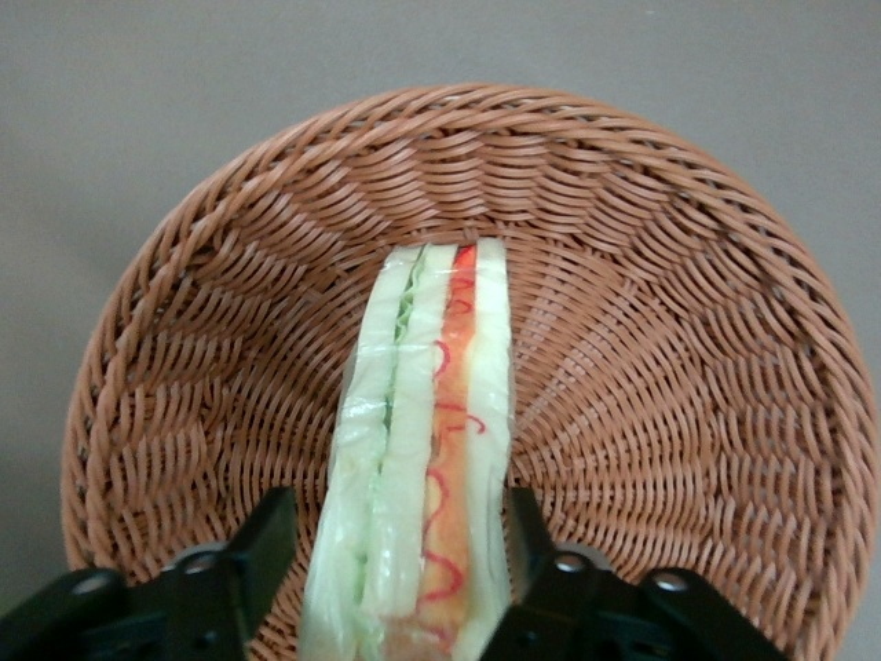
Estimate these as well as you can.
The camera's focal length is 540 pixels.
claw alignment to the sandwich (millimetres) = right: 6 and up: 21
